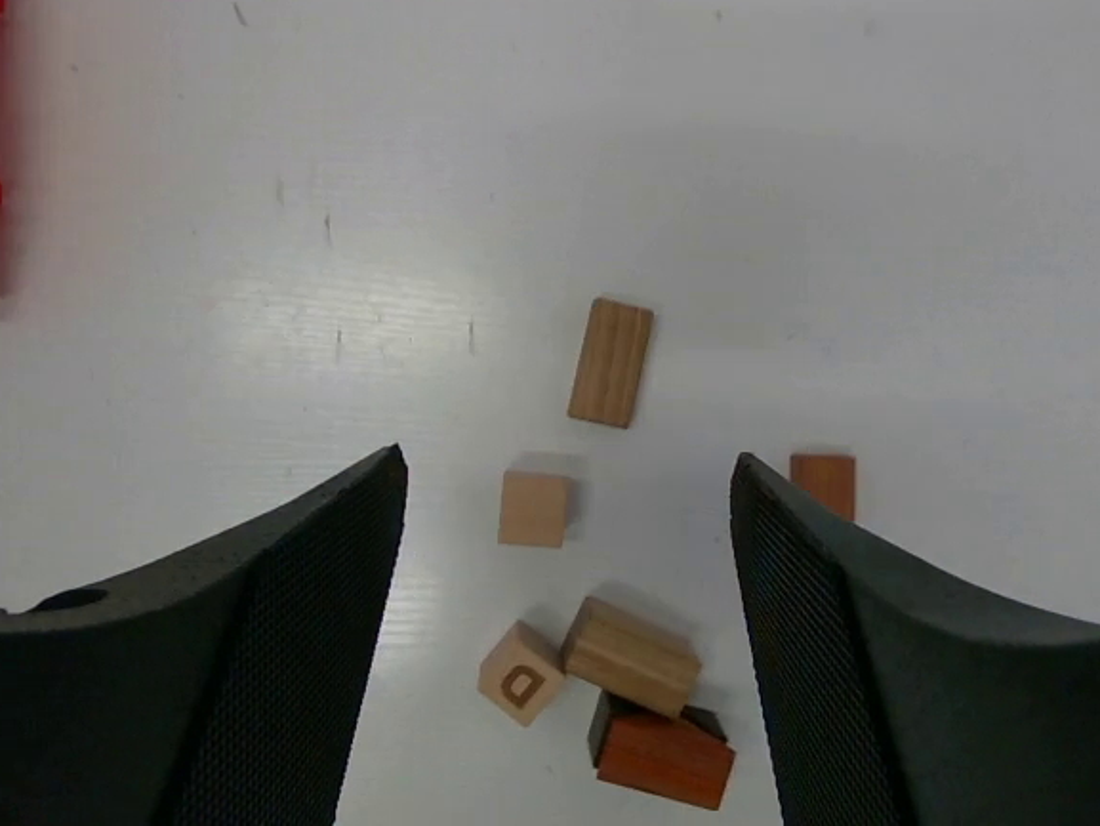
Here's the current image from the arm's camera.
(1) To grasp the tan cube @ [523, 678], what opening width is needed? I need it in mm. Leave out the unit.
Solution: 35
